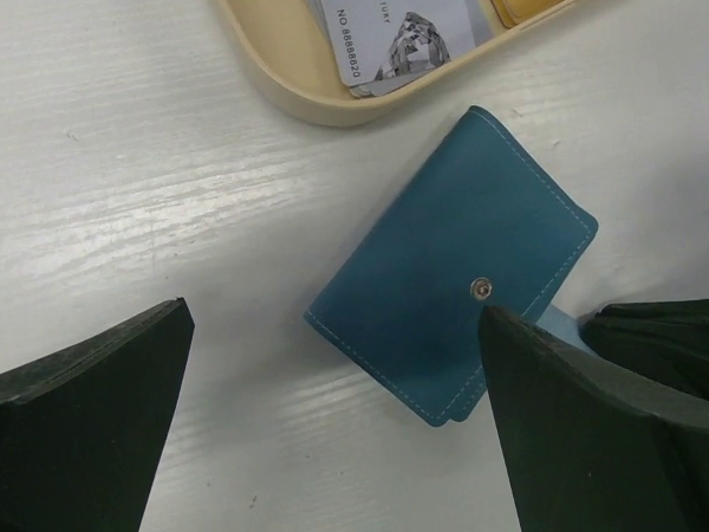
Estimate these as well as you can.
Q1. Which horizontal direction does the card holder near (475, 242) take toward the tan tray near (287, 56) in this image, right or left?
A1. Left.

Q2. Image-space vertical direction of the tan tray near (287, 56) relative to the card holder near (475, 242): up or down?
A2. Up.

